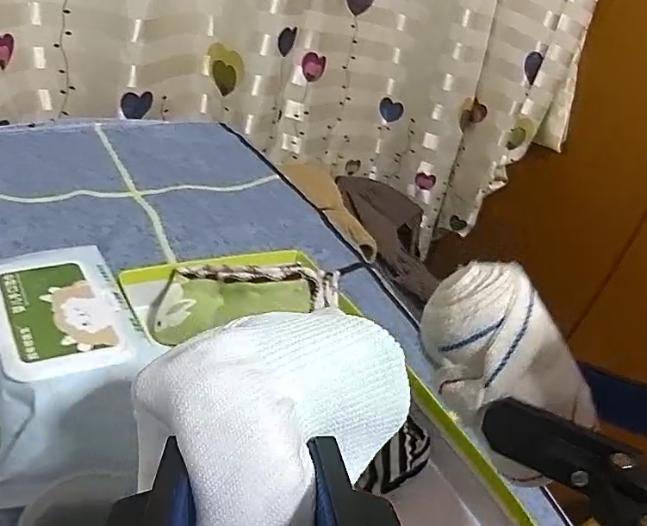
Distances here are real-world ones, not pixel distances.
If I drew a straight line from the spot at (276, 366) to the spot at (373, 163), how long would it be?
37.8 inches
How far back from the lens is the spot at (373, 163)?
40.9 inches
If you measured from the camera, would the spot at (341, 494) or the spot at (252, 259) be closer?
the spot at (341, 494)
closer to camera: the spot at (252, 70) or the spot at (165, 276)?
the spot at (165, 276)
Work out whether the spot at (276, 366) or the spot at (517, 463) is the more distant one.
the spot at (517, 463)
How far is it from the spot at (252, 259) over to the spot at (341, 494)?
12.4 inches
